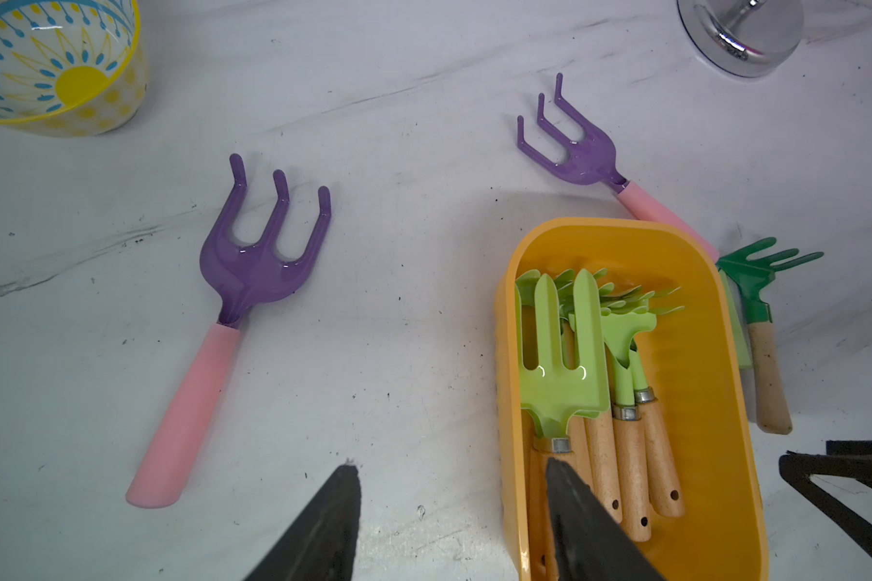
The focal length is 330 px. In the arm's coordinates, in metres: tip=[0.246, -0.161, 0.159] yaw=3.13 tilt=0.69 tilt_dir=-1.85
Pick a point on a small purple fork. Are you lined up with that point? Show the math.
Small purple fork: pixel (250, 277)
Spot straight below the gripper: (394, 403)
Gap right in the picture ≈ -0.104 m
Gap up in the picture ≈ 0.083 m
Picture right, in the arm's axes = (cos(yaw), sin(yaw)) = (cos(3.13), sin(3.13)) = (-1.000, 0.012)
Picture up, in the arm's axes = (-sin(yaw), cos(yaw)) = (-0.012, -1.000)
Move = gap right * picture right + gap up * picture up = -0.104 * (-1.000, 0.012) + 0.083 * (-0.012, -1.000) = (0.103, -0.084) m
Goal = tip + move = (0.246, -0.161) + (0.103, -0.084) = (0.349, -0.245) m
Length of the move = sqrt(0.103^2 + (-0.084)^2) = 0.133 m
Lined up (within 0.02 m)? 0.133 >= 0.02, so no
